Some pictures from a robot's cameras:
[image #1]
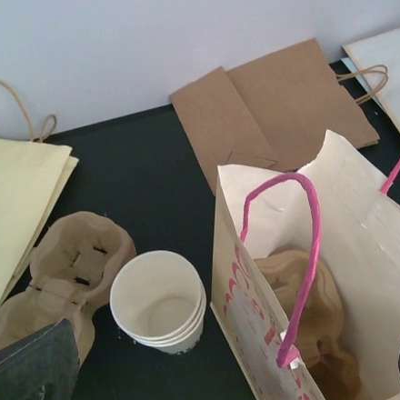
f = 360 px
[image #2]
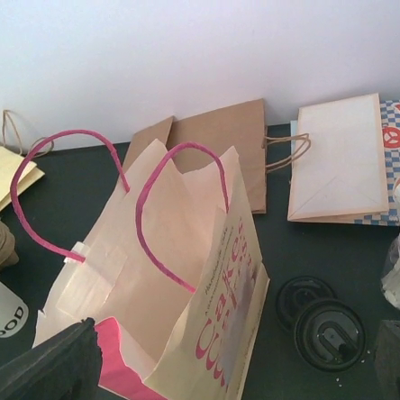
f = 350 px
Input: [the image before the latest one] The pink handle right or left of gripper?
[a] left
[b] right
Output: b
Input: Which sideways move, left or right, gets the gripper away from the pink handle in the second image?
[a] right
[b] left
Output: a
